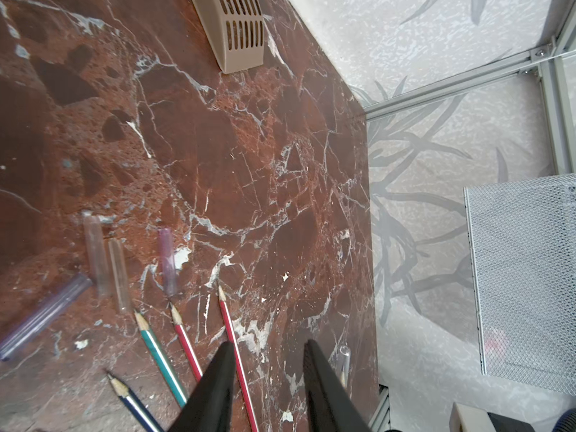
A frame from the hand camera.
does the spot at [350, 102] exceed 30 inches in distance from the camera
A) Yes
B) No
=> B
Calculate the distance from the spot at [477, 286] to the spot at [522, 278].
A) 5.3 inches
B) 9.5 inches
=> A
dist the spot at [424, 124] to the spot at [204, 209]?
A) 46.5 inches
B) 27.1 inches
C) 15.9 inches
=> B
Depth of the spot at [180, 141] from the viewer?
A) 14.2 inches
B) 4.4 inches
C) 7.9 inches
=> C
Of the spot at [477, 286] and the spot at [424, 124], which sits deeper in the scene?
A) the spot at [477, 286]
B) the spot at [424, 124]
=> B
